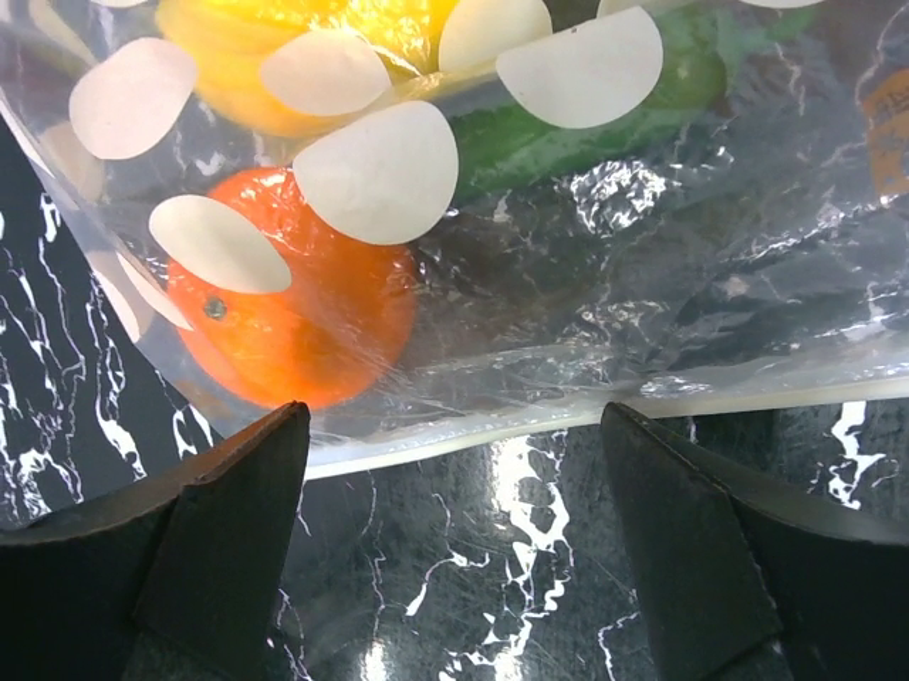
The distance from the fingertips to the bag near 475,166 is 3 inches.
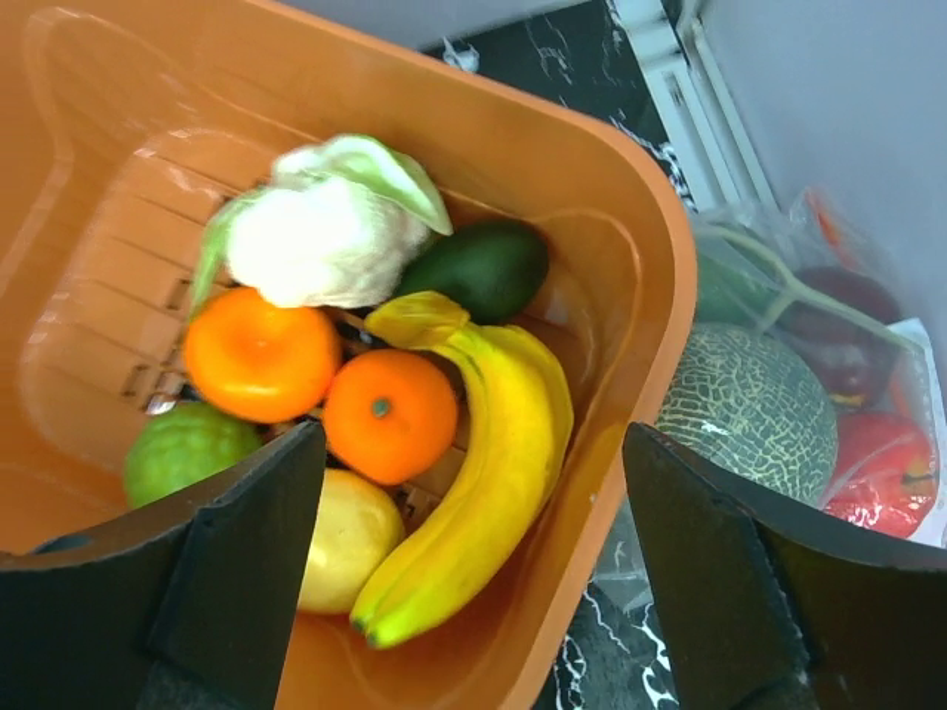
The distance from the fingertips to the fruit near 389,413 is 6 inches.
